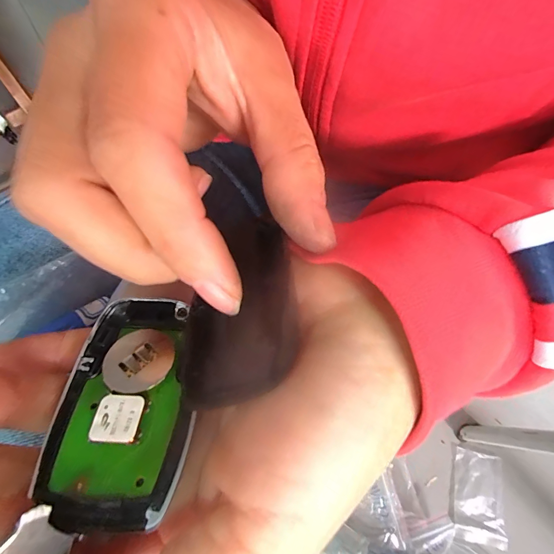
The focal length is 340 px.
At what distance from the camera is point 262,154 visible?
0.301 feet

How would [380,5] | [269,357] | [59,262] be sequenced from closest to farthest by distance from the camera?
[269,357]
[380,5]
[59,262]

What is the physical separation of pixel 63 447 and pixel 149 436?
0.020 m

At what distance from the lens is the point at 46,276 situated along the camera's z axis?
144mm

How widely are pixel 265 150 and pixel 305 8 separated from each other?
7.5 cm

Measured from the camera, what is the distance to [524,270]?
8.6cm

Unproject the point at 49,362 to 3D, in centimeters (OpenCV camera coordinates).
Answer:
(-6.8, 2.5, 10.0)

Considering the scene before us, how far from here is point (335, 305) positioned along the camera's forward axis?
0.084 meters

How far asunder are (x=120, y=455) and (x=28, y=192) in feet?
0.211

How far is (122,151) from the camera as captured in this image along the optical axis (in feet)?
0.214

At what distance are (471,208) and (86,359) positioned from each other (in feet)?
0.389

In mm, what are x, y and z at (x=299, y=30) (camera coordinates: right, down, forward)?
(9, -98, 134)

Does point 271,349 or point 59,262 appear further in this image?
point 59,262

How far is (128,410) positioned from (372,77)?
0.483 feet

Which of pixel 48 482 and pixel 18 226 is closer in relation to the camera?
pixel 48 482

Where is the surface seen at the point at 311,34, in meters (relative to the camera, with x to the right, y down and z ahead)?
(0.013, -0.095, 0.132)

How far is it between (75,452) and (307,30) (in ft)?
0.525

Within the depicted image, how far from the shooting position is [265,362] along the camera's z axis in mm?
77

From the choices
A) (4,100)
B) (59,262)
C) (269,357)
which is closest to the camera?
(269,357)

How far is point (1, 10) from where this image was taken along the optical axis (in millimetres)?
1275

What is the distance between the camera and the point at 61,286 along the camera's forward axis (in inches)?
5.89

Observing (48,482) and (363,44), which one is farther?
(363,44)

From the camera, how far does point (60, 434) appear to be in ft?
0.281
